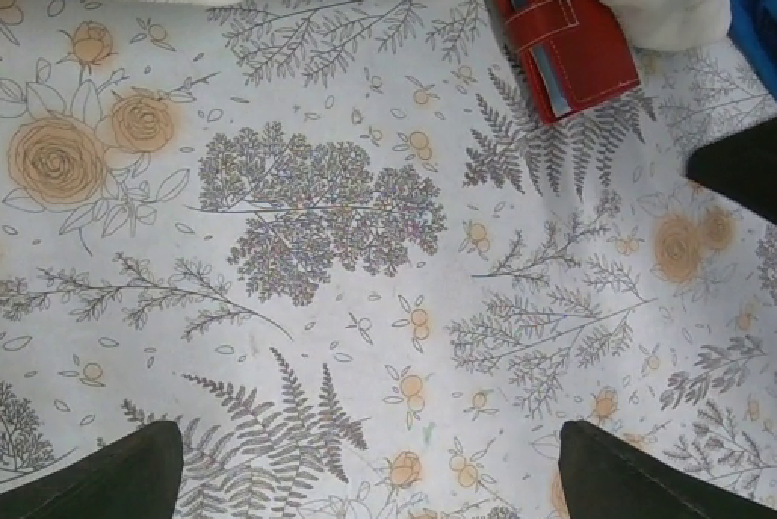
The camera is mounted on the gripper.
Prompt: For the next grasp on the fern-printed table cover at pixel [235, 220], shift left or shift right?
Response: left

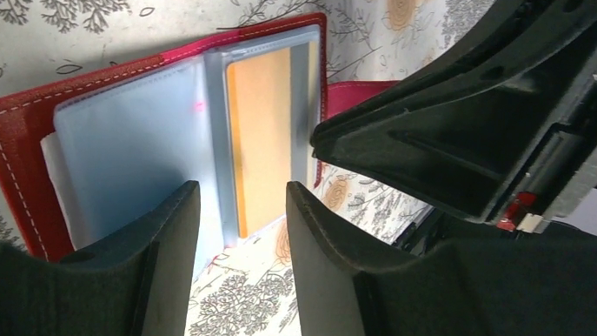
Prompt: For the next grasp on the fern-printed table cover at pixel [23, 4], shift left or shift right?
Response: left

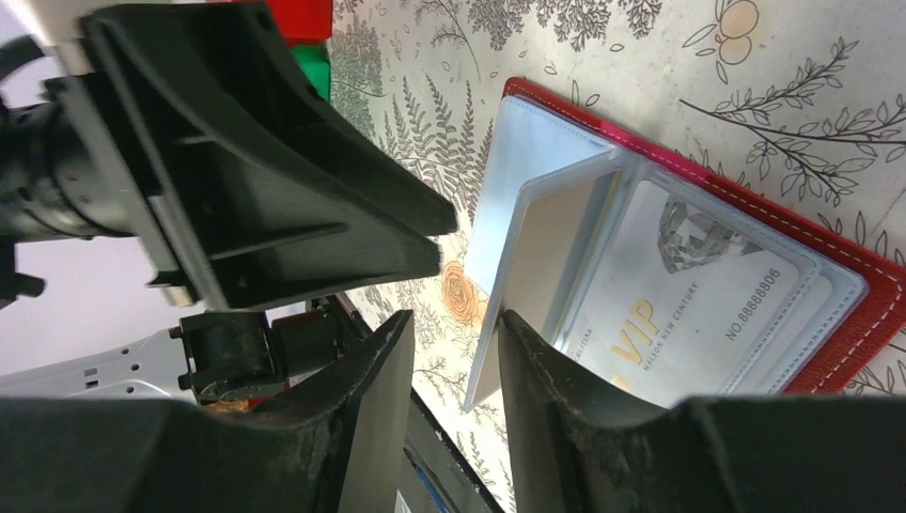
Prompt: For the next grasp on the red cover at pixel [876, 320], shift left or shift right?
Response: right

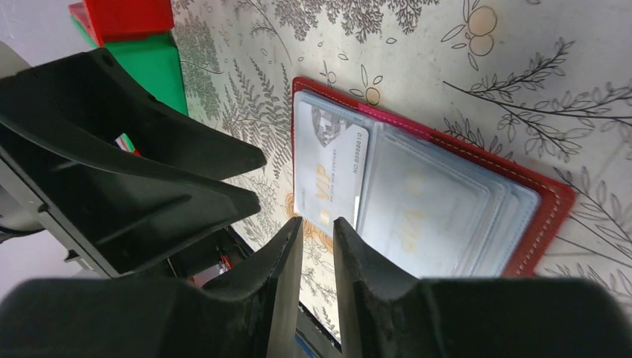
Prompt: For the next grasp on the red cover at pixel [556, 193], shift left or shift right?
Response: right

